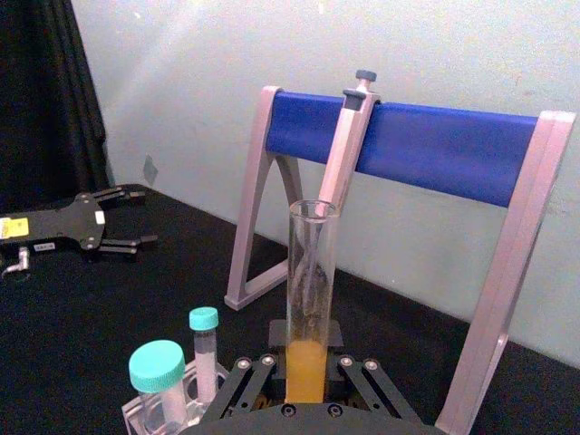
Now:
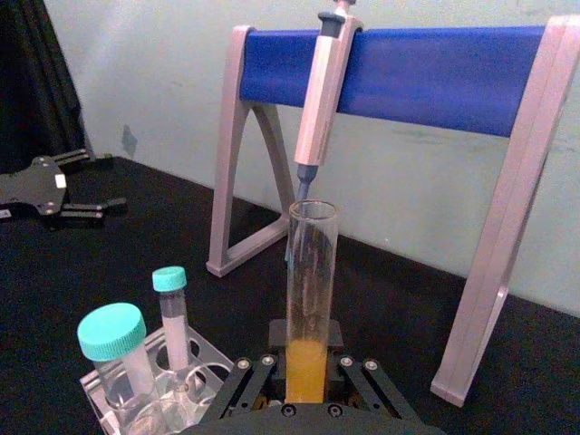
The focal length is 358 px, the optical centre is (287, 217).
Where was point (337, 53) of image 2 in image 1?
[358, 123]
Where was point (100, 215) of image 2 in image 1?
[134, 251]
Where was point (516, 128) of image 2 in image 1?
[514, 198]
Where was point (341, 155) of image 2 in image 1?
[354, 201]
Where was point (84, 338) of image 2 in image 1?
[135, 371]
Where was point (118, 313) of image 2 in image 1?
[163, 349]
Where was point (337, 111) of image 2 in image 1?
[355, 170]
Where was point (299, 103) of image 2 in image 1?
[321, 160]
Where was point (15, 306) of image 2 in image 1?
[47, 330]
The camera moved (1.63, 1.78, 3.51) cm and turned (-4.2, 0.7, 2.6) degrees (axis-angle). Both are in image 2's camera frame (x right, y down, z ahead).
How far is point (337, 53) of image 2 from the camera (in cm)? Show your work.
Match in image 1: (358, 123)
Lens distortion: small
With the camera's turn undone = (358, 123) rotated by (4.2, -0.7, -2.6) degrees = (350, 91)
Disparity in y = 91 - 53 = 38 px
Pixels from centre = 91 - 217 = -126 px
Depth = (focal length * move down - pixels from centre * move ahead) / disparity = (358 * 1.78 - (-126) * 3.51) / 38 = (637.24 - (-442.26)) / 38 = 1079.5 / 38 = 28.4 cm
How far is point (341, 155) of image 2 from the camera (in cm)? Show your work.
Match in image 1: (354, 201)
Lens distortion: small
With the camera's turn undone = (354, 201) rotated by (4.2, -0.7, -2.6) degrees = (348, 172)
Disparity in y = 172 - 155 = 17 px
Pixels from centre = 172 - 217 = -45 px
Depth = (focal length * move down - pixels from centre * move ahead) / disparity = (358 * 1.78 - (-45) * 3.51) / 17 = (637.24 - (-157.95)) / 17 = 795.19 / 17 = 46.8 cm
